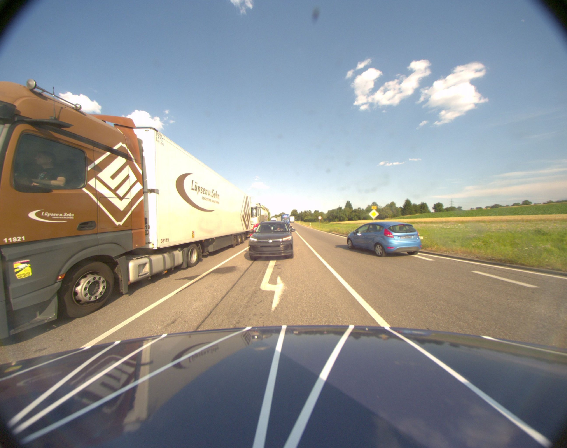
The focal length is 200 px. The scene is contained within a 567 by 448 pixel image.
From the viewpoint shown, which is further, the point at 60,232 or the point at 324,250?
the point at 324,250

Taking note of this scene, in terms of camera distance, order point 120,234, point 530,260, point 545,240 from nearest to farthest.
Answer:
point 120,234 < point 530,260 < point 545,240

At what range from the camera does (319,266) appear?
23.8ft

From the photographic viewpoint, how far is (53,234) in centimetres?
291

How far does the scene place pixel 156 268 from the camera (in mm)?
5166

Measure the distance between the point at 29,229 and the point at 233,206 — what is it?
974 centimetres

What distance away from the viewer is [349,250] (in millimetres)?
11110

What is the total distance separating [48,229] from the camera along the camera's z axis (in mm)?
2844

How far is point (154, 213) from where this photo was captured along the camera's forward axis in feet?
16.6

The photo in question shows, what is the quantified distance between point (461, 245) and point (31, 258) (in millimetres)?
15270

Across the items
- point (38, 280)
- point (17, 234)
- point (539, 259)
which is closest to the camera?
point (17, 234)

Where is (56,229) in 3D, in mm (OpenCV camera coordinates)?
(-3373, 48, 2942)

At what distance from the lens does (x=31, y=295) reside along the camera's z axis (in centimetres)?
265

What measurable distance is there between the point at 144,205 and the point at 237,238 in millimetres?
8712

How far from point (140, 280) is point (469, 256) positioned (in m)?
11.0

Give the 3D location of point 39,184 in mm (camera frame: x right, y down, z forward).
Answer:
(-3763, -642, 3059)

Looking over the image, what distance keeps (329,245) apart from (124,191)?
11.0 metres

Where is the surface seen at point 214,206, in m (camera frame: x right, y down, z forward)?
(-3.23, -0.92, 9.19)

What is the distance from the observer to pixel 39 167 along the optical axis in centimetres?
309

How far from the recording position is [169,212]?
18.6 ft

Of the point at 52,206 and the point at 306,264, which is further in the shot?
the point at 306,264

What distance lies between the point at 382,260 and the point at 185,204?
25.2ft

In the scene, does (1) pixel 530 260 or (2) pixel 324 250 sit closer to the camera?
(1) pixel 530 260
